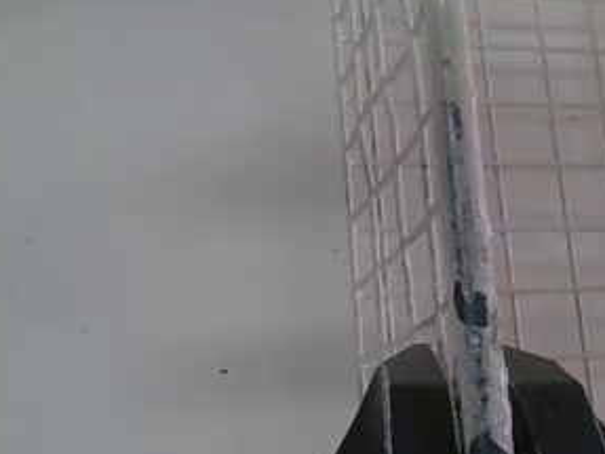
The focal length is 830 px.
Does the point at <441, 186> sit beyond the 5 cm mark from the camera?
yes
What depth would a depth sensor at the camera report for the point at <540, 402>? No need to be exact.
7 cm
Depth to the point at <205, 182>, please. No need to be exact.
18 cm
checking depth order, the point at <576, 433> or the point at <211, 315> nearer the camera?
the point at <576, 433>
